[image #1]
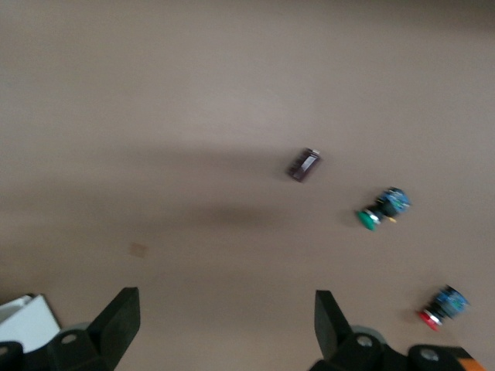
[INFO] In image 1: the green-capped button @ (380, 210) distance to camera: 19in
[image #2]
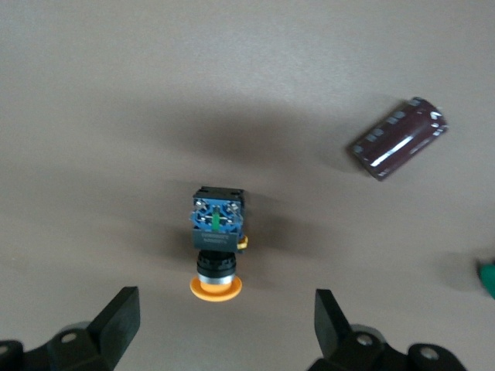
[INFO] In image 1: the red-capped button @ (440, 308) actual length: 3in
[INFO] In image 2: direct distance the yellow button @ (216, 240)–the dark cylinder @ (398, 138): 5in
